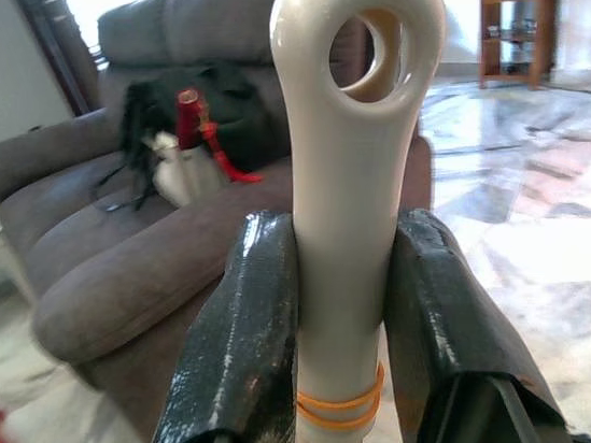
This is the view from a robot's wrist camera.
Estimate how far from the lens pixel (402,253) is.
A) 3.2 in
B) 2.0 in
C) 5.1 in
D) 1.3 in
A) 3.2 in
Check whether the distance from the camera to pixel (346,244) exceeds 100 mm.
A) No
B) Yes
A) No
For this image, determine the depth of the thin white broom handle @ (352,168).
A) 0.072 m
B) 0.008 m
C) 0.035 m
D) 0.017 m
A) 0.072 m
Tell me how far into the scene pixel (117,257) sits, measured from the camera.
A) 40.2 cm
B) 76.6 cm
B) 76.6 cm
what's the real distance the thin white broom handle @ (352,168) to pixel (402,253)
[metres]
0.020 m.
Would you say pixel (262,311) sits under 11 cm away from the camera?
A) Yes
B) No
A) Yes
